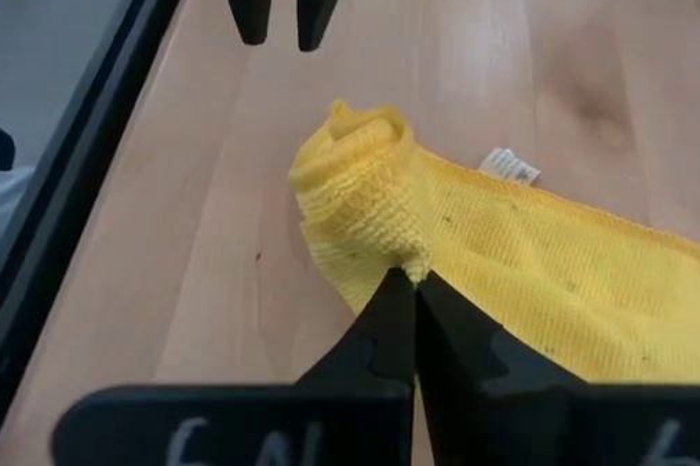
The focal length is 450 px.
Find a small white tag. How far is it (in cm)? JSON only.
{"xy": [502, 164], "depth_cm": 19.8}
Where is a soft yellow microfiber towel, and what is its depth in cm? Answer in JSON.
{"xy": [633, 305], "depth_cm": 16.5}
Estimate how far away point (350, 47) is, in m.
0.230
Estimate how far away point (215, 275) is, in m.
0.176
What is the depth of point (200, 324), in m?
0.168
